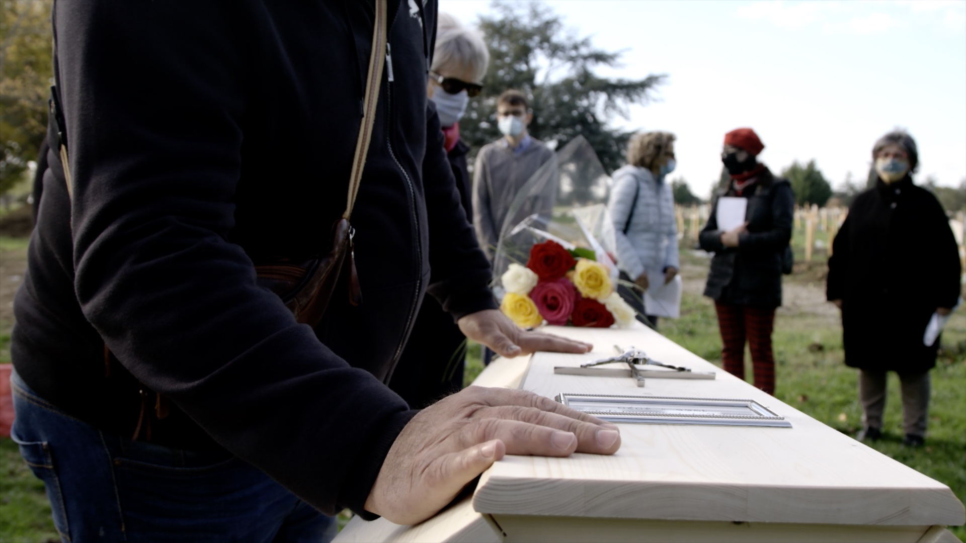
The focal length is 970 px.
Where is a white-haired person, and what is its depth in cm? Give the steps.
Pixel: (435, 324)
Edges: (424, 405), (462, 25)
Size in the image = √((462 − 424)² + (405 − 25)²) = 382 px
Physical size ≈ 100.1 cm
Distance from the camera = focal length × physical size / size in the image = 970 × 100.1 / 382 = 254.2 cm
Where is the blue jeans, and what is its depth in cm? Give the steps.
Pixel: (153, 485)
Edges: (11, 436), (332, 537)
Size in the image = √((332 − 11)² + (537 − 436)²) = 337 px
Physical size ≈ 43.3 cm
Distance from the camera = focal length × physical size / size in the image = 970 × 43.3 / 337 = 124.6 cm
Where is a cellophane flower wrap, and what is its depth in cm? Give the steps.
Pixel: (561, 246)
Edges: (559, 324), (567, 144)
Size in the image = √((567 − 559)² + (324 − 144)²) = 180 px
Physical size ≈ 41.4 cm
Distance from the camera = focal length × physical size / size in the image = 970 × 41.4 / 180 = 223.1 cm
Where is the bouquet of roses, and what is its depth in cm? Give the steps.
Pixel: (562, 290)
Edges: (500, 278), (633, 308)
Size in the image = √((633 − 500)² + (308 − 278)²) = 136 px
Physical size ≈ 28.4 cm
Distance from the camera = focal length × physical size / size in the image = 970 × 28.4 / 136 = 202.6 cm
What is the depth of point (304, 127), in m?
1.19
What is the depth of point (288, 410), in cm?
104.9
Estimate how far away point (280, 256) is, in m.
1.22
